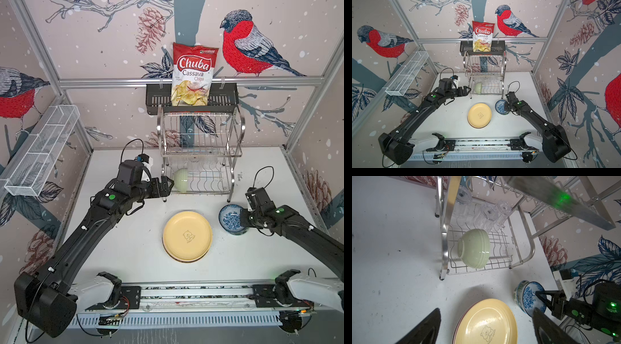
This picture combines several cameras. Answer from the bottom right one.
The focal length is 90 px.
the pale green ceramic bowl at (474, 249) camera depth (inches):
9
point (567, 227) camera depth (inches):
24
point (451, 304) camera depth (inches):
12
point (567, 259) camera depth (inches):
25
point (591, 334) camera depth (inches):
22
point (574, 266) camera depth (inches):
24
